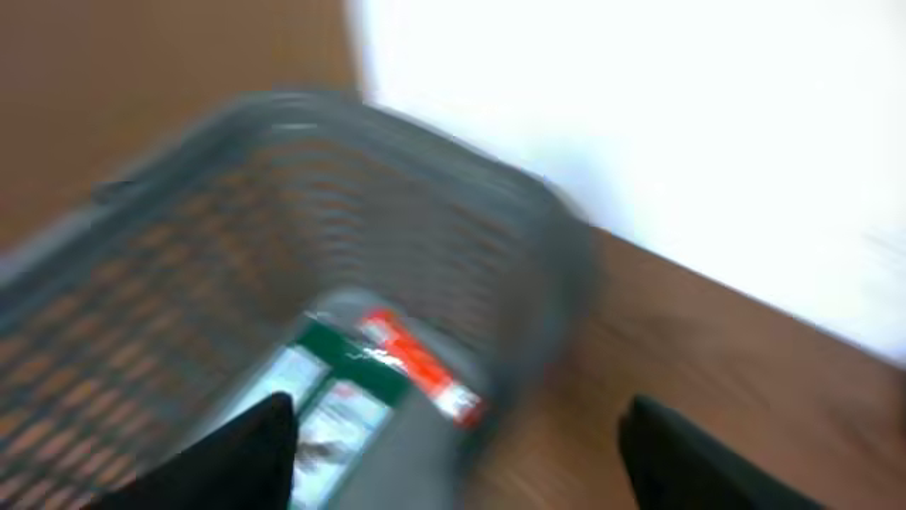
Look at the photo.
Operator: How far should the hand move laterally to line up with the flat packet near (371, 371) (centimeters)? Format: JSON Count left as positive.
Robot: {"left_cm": 8.8}
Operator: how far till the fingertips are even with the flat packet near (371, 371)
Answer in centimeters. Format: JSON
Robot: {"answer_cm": 30.8}
